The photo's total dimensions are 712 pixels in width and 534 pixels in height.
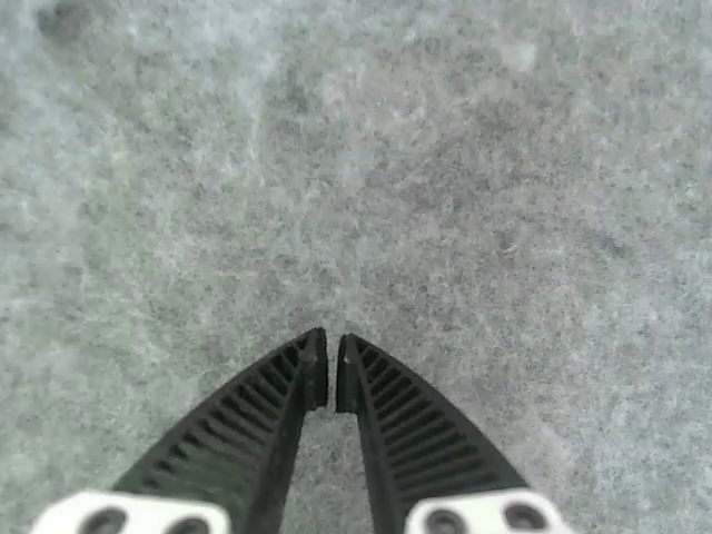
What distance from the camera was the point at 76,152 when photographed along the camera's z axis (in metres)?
0.12

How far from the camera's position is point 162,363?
0.13 m

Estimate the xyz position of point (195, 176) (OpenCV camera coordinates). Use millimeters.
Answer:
(-39, -22, 128)

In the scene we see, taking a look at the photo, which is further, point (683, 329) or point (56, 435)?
point (683, 329)

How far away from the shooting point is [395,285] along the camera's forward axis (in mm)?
138

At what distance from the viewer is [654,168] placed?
0.15 meters

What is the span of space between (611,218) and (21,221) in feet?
0.52

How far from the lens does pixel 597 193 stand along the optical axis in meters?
0.15

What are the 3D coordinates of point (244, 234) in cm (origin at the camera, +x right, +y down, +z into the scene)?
(-2.7, -0.7, 13.0)

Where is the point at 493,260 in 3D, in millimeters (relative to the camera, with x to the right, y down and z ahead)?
(41, 0, 143)

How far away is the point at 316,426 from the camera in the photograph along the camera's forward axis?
0.437 feet

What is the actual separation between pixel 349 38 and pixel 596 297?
102mm

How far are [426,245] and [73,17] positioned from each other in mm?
106

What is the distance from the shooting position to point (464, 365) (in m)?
0.14

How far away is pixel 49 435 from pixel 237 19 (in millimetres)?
113

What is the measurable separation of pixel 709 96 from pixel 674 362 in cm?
8.3

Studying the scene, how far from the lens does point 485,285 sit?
14.3cm

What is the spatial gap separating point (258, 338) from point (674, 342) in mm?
124

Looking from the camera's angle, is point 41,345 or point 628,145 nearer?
point 41,345

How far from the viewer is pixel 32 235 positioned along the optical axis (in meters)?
0.12
